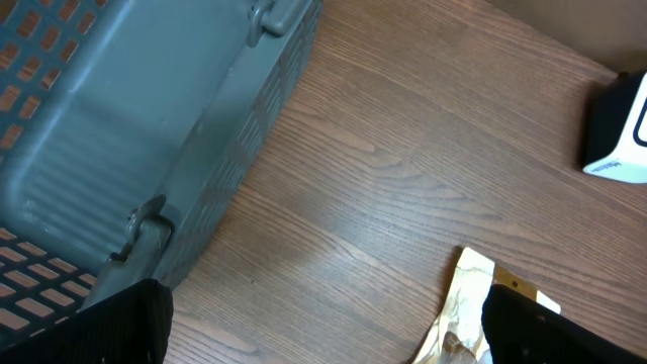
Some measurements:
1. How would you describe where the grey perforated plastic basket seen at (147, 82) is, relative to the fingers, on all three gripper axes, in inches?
left: 8 in, up: 0 in and forward: 13 in
